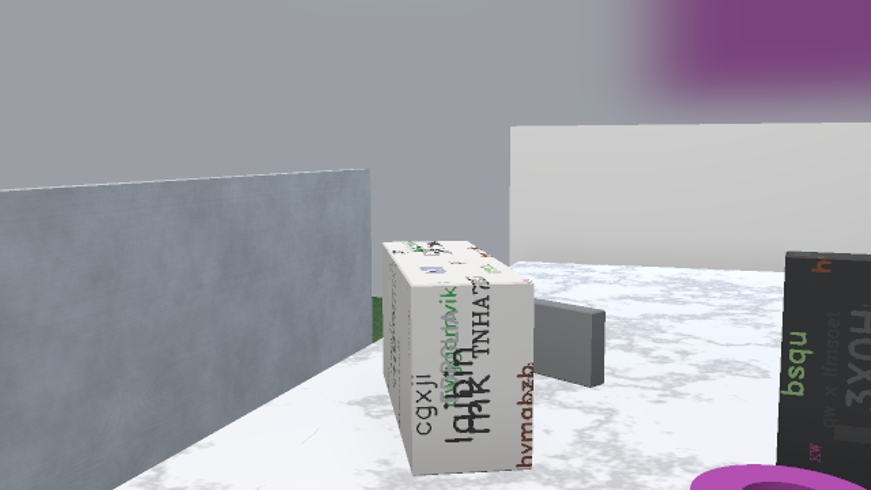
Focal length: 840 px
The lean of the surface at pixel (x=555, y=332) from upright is 0 degrees.
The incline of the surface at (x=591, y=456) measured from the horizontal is 0 degrees.
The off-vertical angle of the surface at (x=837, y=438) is 0 degrees.
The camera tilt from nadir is 83 degrees.
